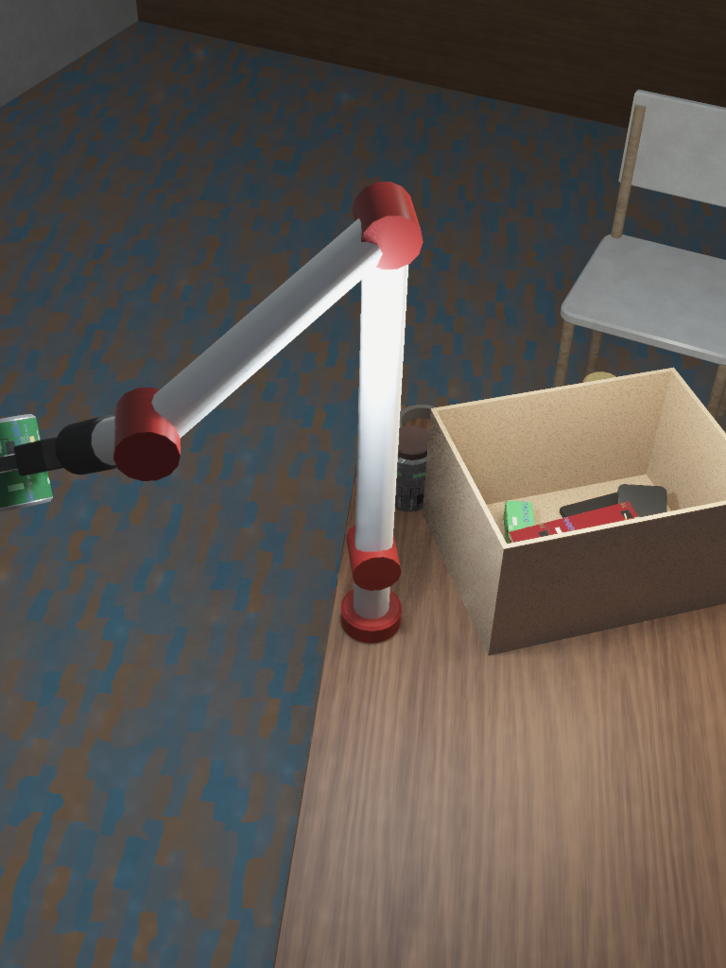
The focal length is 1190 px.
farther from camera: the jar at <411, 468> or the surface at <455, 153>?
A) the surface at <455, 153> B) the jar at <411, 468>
A) the surface at <455, 153>

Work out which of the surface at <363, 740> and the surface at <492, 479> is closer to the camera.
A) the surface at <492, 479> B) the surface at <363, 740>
B) the surface at <363, 740>

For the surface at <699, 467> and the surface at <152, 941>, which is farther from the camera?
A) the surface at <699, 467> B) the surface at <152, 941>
B) the surface at <152, 941>

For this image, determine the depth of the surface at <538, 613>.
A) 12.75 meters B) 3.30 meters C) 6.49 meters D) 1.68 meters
D) 1.68 meters

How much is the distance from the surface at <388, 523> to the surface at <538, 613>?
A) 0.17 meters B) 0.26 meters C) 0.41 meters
B) 0.26 meters

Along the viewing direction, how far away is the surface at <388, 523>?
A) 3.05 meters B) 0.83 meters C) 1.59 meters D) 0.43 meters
C) 1.59 meters

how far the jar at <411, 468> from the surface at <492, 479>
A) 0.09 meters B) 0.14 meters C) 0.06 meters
B) 0.14 meters

